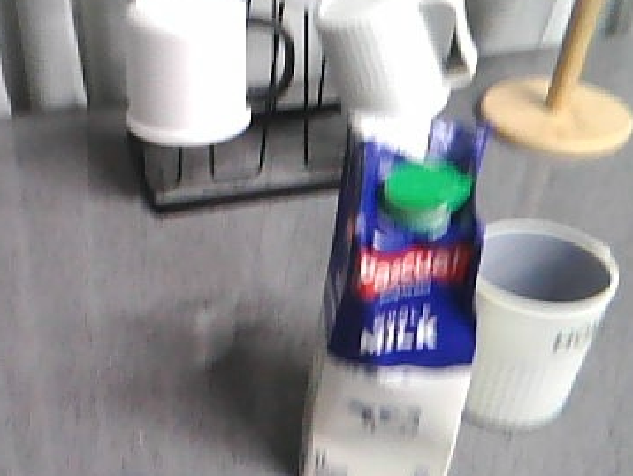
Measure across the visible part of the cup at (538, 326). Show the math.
True span ≈ 12.0 cm
Edges: (519, 427), (558, 226)
Span in the image = sqrt((558 - 519)^2 + (427 - 226)^2) = 205 px
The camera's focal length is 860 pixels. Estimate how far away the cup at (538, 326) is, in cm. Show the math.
Depth = focal length * true span / span in the image = 860 * 12.0 / 205 = 50.3 cm
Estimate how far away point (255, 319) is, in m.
0.59
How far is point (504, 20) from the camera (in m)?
0.89
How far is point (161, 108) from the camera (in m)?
0.61
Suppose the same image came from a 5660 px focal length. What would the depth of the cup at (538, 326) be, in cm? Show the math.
Depth = focal length * true span / span in the image = 5660 * 12.0 / 205 = 331.3 cm
